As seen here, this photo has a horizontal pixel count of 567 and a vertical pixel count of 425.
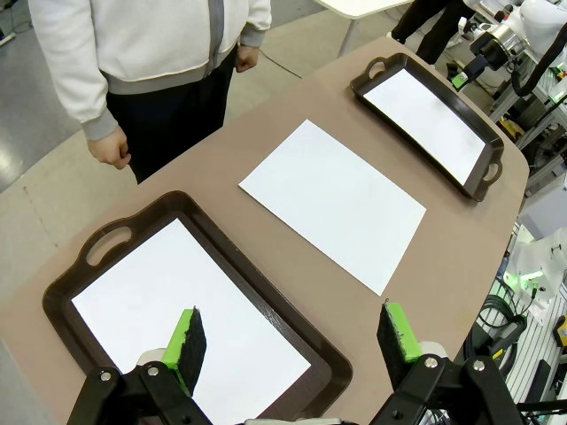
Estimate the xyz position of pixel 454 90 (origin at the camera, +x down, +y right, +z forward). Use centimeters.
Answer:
(-35.1, 47.5, 75.6)

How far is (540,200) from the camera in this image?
137.7cm

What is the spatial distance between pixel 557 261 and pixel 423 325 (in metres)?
0.51

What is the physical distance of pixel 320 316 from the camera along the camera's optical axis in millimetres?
466

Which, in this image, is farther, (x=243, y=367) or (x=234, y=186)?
(x=234, y=186)

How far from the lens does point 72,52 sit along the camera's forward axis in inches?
14.72

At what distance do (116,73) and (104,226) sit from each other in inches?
10.77

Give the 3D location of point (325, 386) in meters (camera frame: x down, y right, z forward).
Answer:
(0.246, 0.062, 0.417)

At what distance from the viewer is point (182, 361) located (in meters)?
0.11

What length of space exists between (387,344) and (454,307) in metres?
0.48

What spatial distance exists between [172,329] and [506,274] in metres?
0.84

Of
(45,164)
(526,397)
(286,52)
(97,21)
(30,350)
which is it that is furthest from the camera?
(286,52)

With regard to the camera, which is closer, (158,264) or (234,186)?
(158,264)

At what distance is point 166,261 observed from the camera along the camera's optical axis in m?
0.45

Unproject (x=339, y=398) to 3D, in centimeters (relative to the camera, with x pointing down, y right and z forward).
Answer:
(27.0, 8.4, 41.8)

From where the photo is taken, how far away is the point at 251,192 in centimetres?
52.7

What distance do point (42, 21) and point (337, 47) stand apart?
88.84 inches

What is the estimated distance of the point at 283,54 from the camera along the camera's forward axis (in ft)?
6.73

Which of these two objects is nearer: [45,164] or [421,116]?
[421,116]

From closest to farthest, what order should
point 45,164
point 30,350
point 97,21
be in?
point 30,350 → point 97,21 → point 45,164

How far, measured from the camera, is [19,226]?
4.041 feet

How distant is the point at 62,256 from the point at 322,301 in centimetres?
41.4

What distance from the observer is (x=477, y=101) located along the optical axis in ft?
7.15
